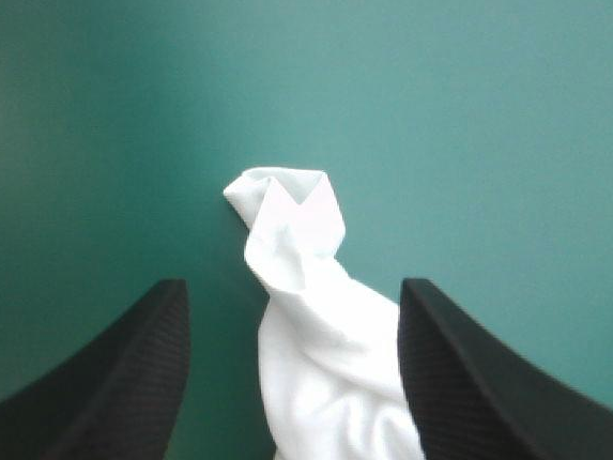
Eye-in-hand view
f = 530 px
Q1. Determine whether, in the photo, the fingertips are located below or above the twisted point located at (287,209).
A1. below

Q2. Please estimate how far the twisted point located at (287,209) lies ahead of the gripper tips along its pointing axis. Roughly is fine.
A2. 0.08 m

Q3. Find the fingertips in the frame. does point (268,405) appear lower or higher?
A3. lower

